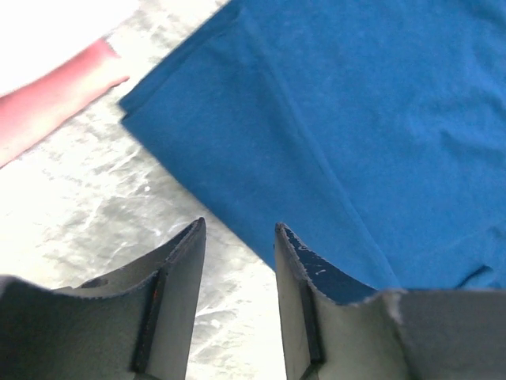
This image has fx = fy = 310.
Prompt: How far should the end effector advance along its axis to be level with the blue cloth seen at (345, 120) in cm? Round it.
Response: 12

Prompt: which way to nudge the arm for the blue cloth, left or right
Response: right

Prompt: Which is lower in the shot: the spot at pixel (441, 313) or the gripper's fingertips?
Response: the spot at pixel (441, 313)

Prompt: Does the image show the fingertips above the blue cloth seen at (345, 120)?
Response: no

